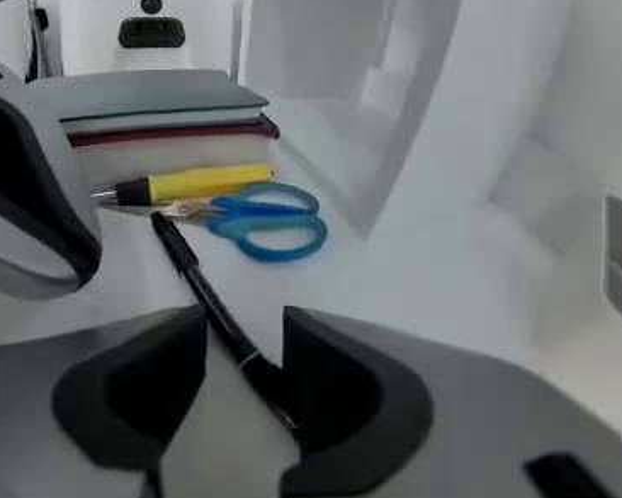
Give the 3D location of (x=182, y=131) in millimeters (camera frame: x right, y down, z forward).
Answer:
(-83, -76, 142)

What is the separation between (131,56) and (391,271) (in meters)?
0.714

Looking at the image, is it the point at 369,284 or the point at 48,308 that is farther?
the point at 369,284

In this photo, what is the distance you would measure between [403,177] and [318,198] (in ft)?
0.252

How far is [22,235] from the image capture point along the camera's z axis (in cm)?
5.0

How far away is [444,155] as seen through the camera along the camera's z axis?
15.8 centimetres

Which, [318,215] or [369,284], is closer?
[369,284]

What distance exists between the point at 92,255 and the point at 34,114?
0.072 m

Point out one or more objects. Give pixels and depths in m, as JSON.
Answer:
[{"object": "yellow marker", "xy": [189, 187], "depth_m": 0.159}, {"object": "pen", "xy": [206, 293], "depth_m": 0.126}]

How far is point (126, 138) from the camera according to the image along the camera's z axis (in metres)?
0.123

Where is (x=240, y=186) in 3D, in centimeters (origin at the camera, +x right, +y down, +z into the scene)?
(-5.1, -4.5, 17.8)

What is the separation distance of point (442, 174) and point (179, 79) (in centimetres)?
24.2

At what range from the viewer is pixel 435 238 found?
20.9 centimetres

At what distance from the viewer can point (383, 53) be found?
14.40 inches

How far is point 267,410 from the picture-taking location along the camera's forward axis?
11.9cm

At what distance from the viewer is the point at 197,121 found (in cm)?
14.6

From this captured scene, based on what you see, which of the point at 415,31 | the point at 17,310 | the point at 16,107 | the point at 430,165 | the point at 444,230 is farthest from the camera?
the point at 415,31

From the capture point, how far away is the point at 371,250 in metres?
0.182
